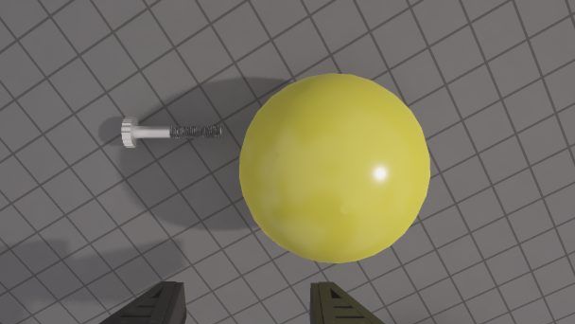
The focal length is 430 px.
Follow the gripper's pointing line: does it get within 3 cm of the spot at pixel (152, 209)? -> nope
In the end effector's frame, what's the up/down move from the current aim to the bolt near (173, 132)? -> 4.3 cm up
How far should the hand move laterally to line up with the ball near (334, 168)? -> 2.5 cm right
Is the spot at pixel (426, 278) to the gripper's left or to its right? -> right
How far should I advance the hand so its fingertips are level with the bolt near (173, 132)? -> 4.5 cm
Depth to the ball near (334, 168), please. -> 11.5 cm
